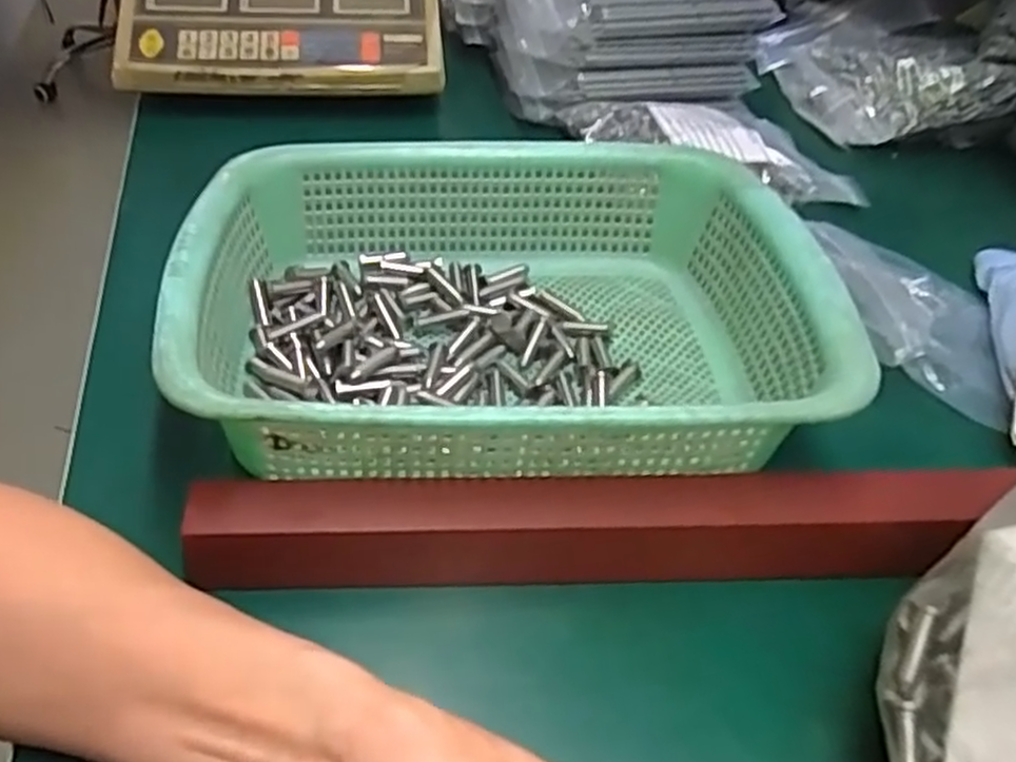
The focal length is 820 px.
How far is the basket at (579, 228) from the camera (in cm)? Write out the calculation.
Endpoints: (149, 356), (873, 347)
True span ~ 36.6 cm
Apparent span = sqrt((873 - 149)**2 + (356 - 347)**2) = 724 px
Distance from the camera = focal length * true span / apparent span = 820 * 36.6 / 724 = 41.5 cm
